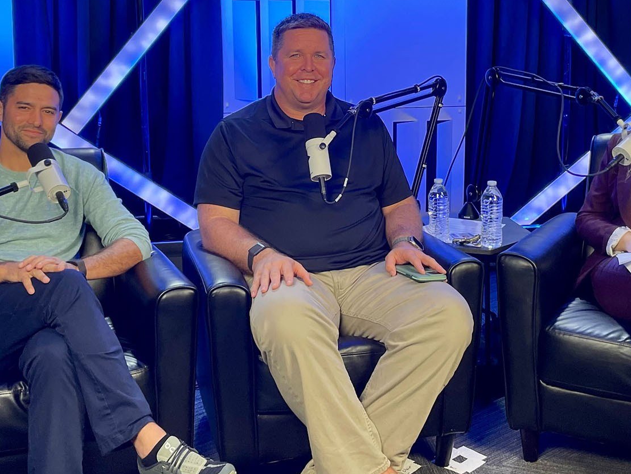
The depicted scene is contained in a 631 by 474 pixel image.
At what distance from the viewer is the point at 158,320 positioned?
1.94m

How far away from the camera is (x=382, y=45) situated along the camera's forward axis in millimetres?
3508

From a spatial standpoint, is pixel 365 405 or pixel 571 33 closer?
pixel 365 405

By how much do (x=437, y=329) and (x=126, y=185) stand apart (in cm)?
174

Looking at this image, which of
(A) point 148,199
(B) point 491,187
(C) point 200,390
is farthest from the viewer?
(A) point 148,199

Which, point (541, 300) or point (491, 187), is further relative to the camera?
point (491, 187)

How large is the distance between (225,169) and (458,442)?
1.06 meters

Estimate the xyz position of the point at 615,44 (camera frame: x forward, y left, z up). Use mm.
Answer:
(3664, -1361, 872)

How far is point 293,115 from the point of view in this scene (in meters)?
2.44

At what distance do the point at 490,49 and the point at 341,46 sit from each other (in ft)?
2.33

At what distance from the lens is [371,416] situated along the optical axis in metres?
1.98

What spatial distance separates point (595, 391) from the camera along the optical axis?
2.12m

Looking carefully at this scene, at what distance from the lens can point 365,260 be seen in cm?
237

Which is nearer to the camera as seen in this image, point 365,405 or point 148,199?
point 365,405

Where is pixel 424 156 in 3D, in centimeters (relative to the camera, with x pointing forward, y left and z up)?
(269, -36, 27)

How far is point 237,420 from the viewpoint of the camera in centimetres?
201

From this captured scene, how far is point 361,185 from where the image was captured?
2.42 meters

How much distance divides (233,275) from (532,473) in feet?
3.20

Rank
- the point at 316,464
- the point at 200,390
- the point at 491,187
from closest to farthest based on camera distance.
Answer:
the point at 316,464
the point at 200,390
the point at 491,187

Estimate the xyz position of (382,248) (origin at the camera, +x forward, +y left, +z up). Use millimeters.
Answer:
(2437, -203, -36)

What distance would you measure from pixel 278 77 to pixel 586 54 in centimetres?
180

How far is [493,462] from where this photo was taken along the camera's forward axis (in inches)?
89.3

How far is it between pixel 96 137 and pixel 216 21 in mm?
703
